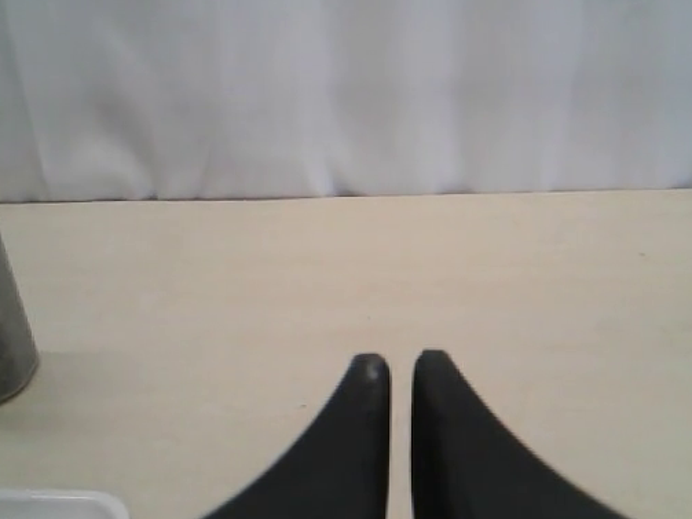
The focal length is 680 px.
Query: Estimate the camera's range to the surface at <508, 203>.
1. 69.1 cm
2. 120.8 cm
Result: 1
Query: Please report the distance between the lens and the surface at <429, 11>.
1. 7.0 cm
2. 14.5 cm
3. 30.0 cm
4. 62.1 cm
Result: 4
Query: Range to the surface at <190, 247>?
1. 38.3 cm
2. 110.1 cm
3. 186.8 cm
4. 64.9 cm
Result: 4
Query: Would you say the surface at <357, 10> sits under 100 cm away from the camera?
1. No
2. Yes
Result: 2
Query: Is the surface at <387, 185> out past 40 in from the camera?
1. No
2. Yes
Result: 1
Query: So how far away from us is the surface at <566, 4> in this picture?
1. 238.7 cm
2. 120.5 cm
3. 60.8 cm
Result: 3
